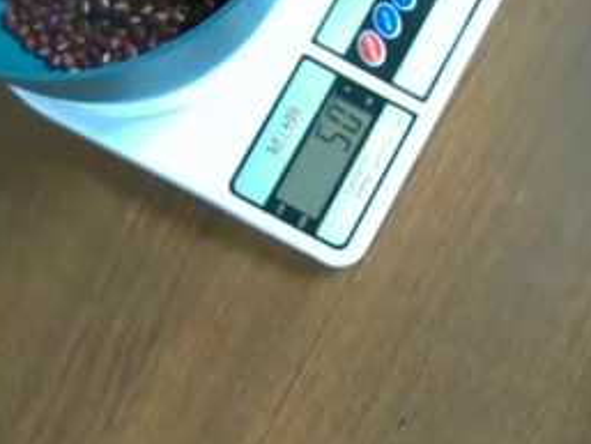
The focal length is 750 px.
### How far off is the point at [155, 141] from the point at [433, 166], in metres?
0.121m

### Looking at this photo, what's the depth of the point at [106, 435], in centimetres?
31.8cm

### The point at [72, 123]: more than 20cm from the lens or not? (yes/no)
Yes

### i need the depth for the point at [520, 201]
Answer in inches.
12.7in

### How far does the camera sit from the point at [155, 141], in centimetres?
32.4cm

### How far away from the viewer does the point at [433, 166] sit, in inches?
13.1in

